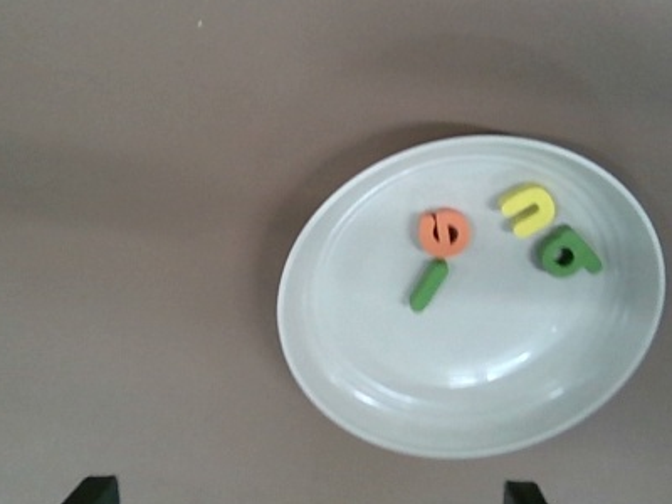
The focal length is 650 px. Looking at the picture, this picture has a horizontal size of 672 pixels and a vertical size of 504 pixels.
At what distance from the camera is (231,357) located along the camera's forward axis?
14.95 inches

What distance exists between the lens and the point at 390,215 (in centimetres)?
32.3

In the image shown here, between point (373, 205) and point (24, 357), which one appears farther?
point (24, 357)

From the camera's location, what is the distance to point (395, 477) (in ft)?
1.40

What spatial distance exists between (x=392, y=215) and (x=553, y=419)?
0.16 m

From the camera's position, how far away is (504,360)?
14.57 inches

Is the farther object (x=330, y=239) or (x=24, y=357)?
(x=24, y=357)

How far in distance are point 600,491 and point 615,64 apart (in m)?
0.29

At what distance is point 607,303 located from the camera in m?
0.34

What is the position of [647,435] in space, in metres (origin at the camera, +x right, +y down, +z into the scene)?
(0.198, 0.117, 0.402)

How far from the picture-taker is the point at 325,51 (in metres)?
0.29

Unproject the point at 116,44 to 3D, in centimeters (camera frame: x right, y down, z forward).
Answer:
(-9.8, -9.3, 29.5)

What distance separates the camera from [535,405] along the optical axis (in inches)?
14.86

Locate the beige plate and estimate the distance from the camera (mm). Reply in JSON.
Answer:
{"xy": [373, 399], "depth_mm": 380}

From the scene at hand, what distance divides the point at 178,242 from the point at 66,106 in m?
0.09

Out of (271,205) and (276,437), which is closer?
(271,205)

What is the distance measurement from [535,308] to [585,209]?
0.211 ft

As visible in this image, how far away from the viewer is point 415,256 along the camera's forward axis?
33.8 centimetres
